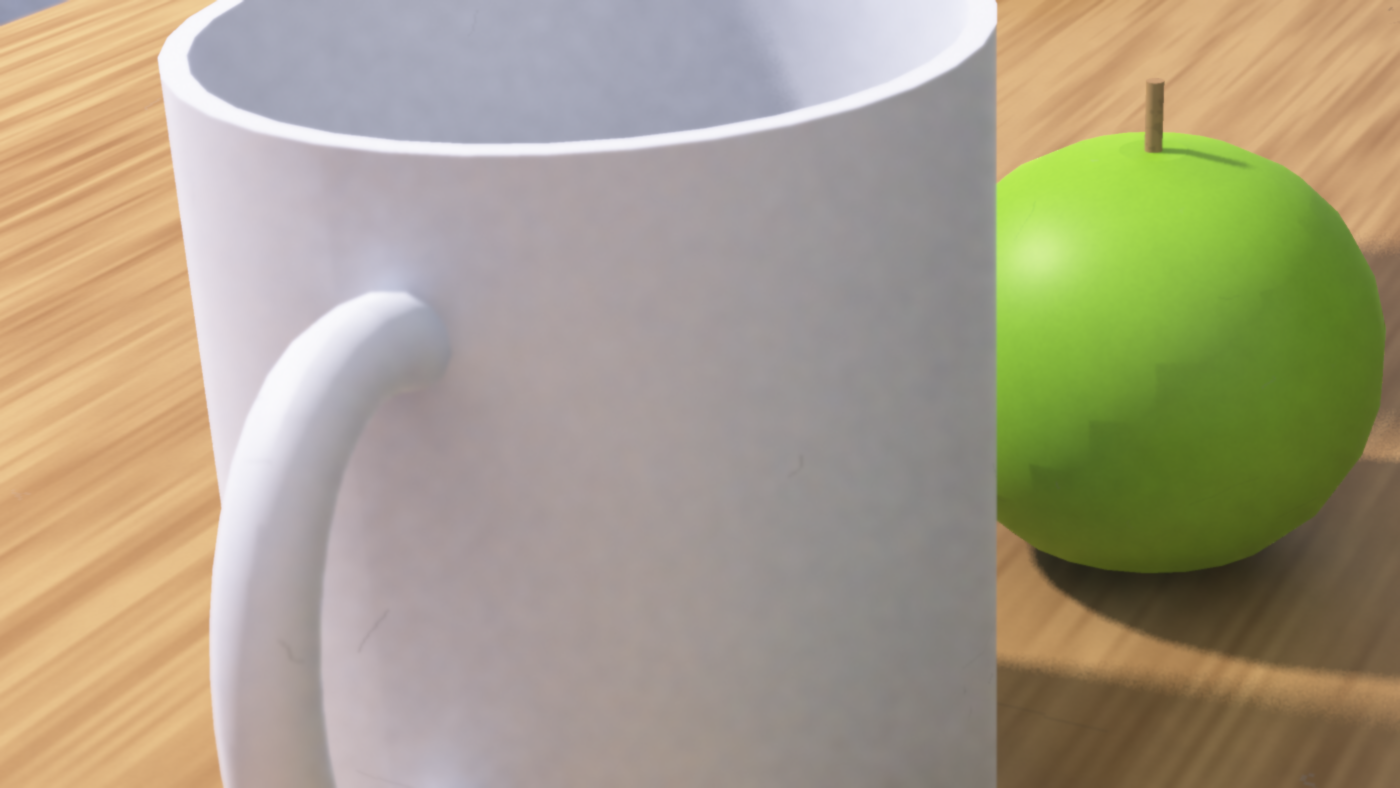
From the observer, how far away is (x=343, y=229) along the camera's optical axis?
243 mm

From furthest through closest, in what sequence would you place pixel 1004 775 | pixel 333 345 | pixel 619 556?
1. pixel 1004 775
2. pixel 619 556
3. pixel 333 345

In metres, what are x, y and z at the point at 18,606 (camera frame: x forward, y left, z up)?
(0.373, 0.102, -0.032)

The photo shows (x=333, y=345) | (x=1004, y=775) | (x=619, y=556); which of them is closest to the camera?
(x=333, y=345)

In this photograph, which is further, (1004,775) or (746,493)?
(1004,775)

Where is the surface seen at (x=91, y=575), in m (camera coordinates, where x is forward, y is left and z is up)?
(0.381, 0.093, -0.028)

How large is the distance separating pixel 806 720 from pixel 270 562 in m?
0.069

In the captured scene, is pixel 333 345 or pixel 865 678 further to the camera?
pixel 865 678

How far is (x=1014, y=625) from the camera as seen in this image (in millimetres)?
353

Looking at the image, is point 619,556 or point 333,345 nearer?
point 333,345

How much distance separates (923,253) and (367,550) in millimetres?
65

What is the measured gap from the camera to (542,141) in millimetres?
325

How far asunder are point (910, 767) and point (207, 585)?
13.9cm

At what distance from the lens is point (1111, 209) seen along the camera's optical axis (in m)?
0.338

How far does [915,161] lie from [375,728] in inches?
3.30

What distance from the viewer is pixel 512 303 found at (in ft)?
0.788

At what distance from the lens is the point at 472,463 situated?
0.248m

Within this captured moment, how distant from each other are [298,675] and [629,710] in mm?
46

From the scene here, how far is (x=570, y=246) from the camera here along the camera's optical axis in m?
0.237

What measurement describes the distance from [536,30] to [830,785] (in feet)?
0.353

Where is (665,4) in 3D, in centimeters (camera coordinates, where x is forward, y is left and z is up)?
(31.8, 0.4, 5.0)

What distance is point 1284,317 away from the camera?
332 millimetres

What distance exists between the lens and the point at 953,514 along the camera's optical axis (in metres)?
0.273
